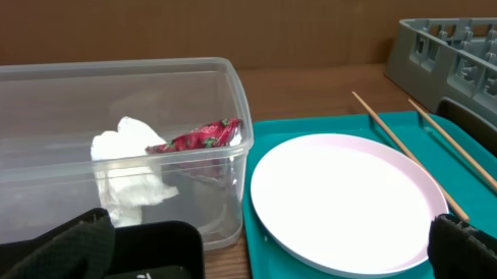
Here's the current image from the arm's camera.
To line up with the white tissue at (132, 188), the gripper must shift left.
Relative to the jaws and in their own frame, the teal tray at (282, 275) is 8 millimeters to the right, 162 millimeters down and 108 millimeters forward.
To be in line with the white plate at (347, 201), the fingertips should slide 75 millimeters to the right.
The along-axis distance from the fingertips to the white plate works out to 187 millimeters.
The white tissue at (132, 188) appears at a camera distance of 238 millimeters.
